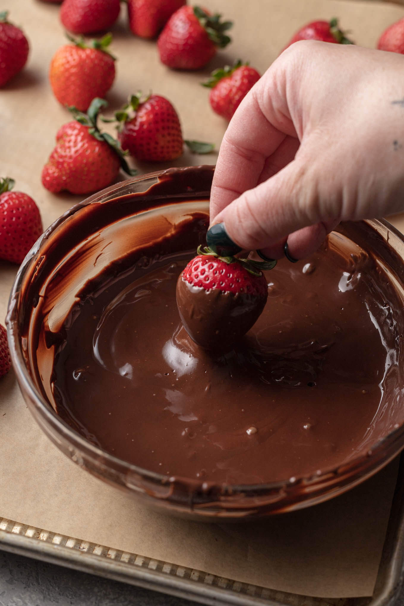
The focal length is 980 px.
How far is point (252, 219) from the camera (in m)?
0.377
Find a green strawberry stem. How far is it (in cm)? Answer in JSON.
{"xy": [243, 262], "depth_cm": 42.2}
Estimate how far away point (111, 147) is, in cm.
54.1
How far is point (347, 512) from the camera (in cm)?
42.1
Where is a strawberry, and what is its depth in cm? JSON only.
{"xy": [221, 298], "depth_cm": 41.5}
